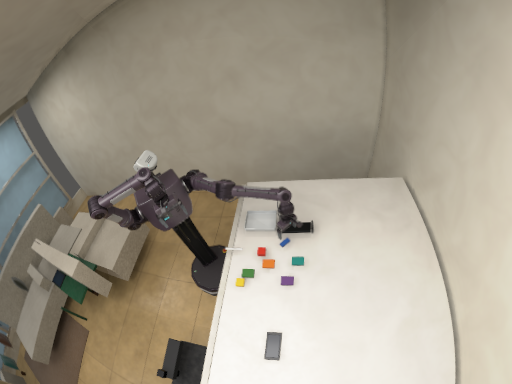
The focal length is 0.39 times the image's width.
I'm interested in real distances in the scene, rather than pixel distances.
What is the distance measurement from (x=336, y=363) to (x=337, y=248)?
2.324 feet

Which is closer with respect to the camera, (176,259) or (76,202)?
(176,259)

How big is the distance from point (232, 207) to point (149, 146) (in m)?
1.510

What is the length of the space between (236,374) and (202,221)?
208.6 cm

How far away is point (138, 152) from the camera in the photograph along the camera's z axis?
2.640 meters

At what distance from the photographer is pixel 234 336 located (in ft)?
2.889

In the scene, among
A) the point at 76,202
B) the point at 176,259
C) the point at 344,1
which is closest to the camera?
the point at 344,1

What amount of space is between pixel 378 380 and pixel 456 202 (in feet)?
3.631

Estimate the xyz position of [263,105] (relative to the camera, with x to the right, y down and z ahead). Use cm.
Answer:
(8.1, -92.9, 199.3)

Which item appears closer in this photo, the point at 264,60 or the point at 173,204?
the point at 173,204

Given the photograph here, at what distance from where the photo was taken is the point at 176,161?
270.2 cm

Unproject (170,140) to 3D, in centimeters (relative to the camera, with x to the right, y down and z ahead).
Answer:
(-115.1, -69.3, 244.2)

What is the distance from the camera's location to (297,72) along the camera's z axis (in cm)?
168.2

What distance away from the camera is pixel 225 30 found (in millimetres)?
1430

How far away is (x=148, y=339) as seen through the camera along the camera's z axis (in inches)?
59.92

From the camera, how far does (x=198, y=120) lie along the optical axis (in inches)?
86.54

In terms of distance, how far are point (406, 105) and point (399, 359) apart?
6.067 ft

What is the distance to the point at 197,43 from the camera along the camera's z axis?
5.025ft

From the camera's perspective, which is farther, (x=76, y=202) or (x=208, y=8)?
(x=76, y=202)

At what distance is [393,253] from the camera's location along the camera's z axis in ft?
3.390

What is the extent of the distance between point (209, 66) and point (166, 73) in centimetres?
51.9

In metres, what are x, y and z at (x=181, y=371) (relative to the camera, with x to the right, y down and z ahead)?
(-0.506, 1.218, 0.886)

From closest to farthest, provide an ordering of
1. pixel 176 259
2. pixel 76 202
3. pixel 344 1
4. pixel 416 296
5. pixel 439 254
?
1. pixel 416 296
2. pixel 439 254
3. pixel 344 1
4. pixel 176 259
5. pixel 76 202
